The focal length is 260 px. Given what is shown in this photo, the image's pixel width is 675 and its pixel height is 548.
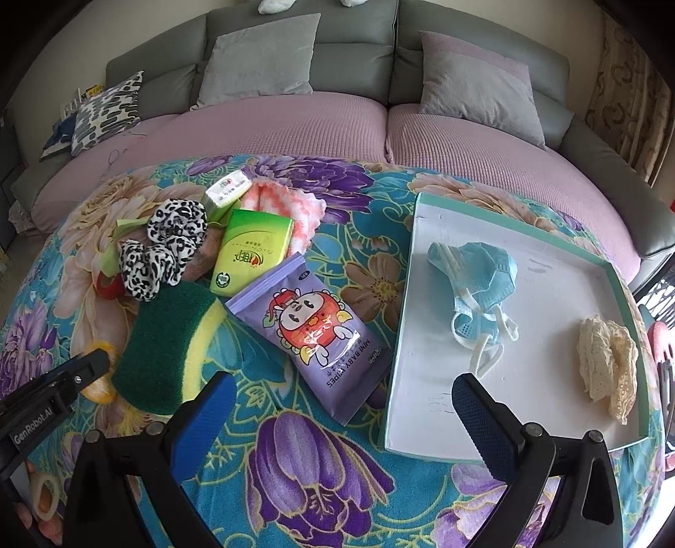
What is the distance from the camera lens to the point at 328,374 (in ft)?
0.47

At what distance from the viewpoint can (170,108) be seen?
670mm

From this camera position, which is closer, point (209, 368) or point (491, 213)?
point (209, 368)

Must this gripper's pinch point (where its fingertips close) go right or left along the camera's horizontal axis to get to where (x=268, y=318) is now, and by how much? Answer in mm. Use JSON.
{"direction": "left", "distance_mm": 43}

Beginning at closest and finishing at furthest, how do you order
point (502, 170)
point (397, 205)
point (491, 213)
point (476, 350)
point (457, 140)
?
point (476, 350) < point (491, 213) < point (397, 205) < point (502, 170) < point (457, 140)

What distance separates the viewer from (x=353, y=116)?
470mm

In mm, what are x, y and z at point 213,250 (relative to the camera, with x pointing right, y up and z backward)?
(-100, 37, -182)

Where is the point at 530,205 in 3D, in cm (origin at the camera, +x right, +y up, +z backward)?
(28.2, 13.9, -29.6)

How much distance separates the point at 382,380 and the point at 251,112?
2.006 ft

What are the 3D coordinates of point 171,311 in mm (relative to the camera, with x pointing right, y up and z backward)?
(-114, -9, -147)

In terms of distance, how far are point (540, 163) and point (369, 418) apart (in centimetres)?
64.0

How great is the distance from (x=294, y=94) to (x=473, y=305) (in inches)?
28.65

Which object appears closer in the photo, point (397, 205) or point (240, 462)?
point (240, 462)

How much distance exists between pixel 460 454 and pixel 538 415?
0.07m

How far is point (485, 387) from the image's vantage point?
0.15 metres

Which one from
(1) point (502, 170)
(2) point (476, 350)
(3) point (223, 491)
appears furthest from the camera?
(1) point (502, 170)

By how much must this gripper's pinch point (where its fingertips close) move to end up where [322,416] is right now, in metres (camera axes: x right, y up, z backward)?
(-0.013, -0.037, -0.018)

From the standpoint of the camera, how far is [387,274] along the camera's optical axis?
209 mm

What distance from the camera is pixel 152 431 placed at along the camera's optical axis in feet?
0.20

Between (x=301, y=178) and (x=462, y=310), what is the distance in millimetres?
237

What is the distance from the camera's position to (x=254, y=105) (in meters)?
0.49

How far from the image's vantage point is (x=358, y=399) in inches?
5.89

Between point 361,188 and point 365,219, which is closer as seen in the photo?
point 365,219

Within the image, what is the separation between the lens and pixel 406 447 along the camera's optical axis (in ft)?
0.44

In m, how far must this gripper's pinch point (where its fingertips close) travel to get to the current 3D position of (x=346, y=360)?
0.02

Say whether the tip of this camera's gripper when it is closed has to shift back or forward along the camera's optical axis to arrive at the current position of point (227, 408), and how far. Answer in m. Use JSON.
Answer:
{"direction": "back", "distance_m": 0.034}
